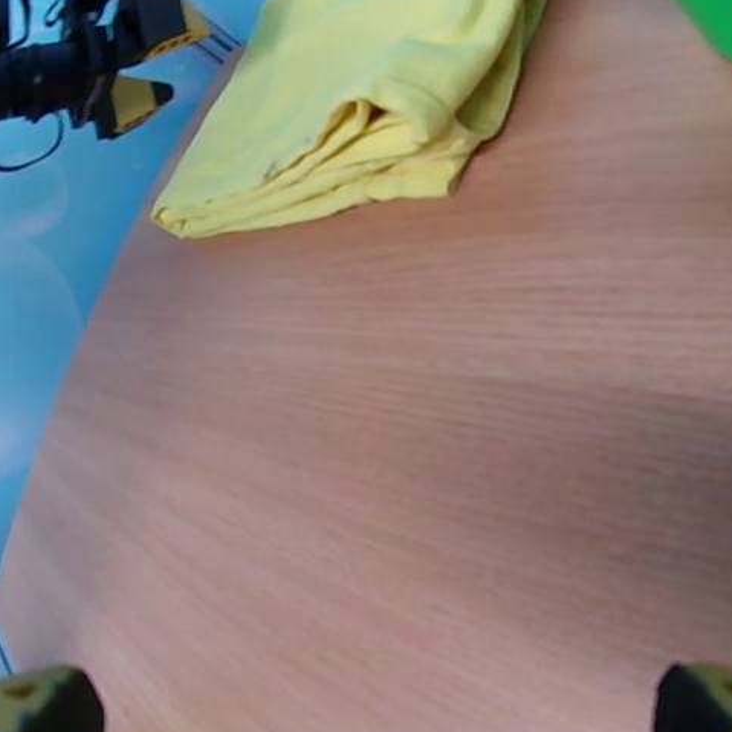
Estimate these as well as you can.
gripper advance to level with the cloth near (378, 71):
29 cm.
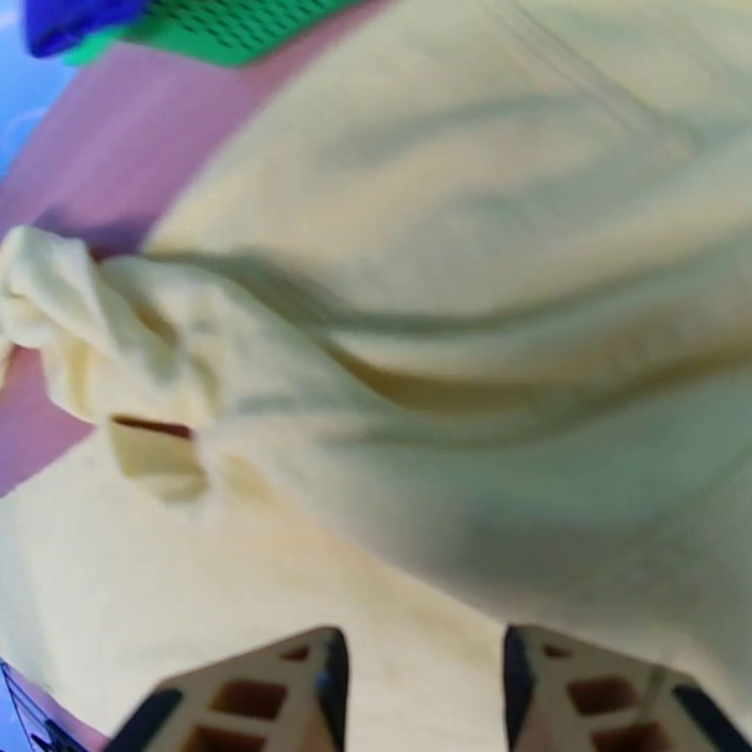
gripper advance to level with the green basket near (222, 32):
18 cm.
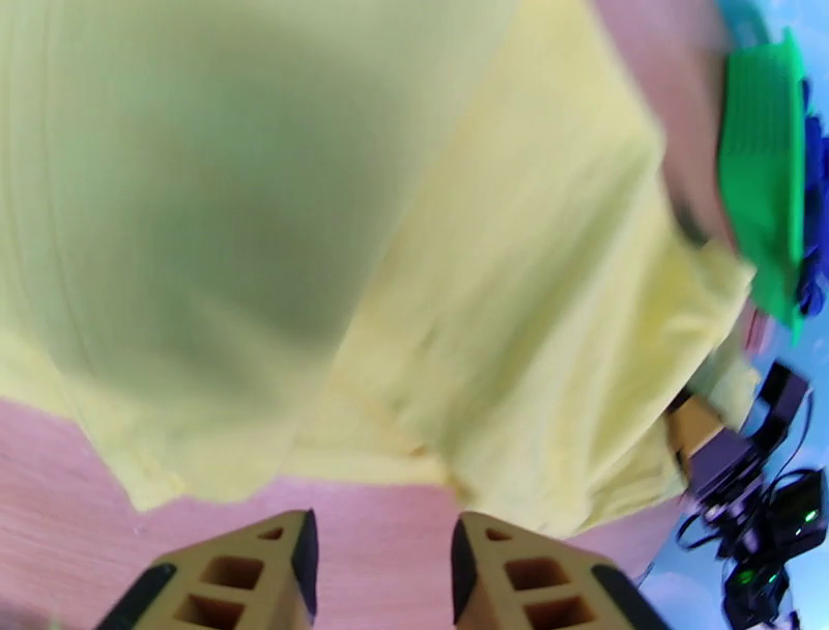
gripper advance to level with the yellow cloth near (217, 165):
6 cm.
